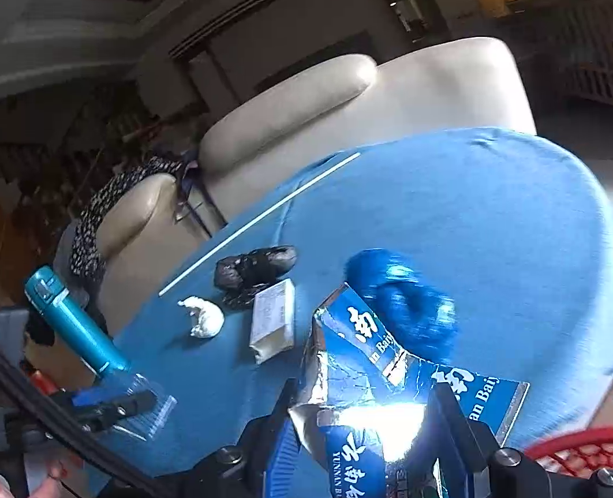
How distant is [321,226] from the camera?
1.818 ft

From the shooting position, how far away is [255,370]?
13.07 inches

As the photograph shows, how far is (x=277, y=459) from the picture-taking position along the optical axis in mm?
77

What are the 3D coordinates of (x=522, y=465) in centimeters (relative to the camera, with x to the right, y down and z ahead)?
(4.7, 4.8, 5.7)

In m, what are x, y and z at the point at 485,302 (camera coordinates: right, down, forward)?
(0.136, 0.039, 0.245)

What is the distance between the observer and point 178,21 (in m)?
3.896

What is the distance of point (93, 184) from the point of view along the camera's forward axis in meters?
3.146

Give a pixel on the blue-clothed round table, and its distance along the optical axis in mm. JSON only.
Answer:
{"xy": [503, 211], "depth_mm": 333}

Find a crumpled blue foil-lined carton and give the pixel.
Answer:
(387, 407)

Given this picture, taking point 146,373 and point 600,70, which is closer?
point 146,373

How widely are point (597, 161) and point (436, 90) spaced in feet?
4.119

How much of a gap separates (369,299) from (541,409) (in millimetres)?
134

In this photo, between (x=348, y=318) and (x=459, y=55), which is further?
(x=459, y=55)

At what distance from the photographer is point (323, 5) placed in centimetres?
392.6

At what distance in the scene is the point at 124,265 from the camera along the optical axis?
3.690ft

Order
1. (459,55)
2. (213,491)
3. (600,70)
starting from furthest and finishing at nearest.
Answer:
1. (600,70)
2. (459,55)
3. (213,491)

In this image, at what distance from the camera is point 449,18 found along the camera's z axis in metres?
3.479

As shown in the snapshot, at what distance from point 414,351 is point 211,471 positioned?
16.4 centimetres

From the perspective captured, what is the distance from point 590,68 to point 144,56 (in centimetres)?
521.0
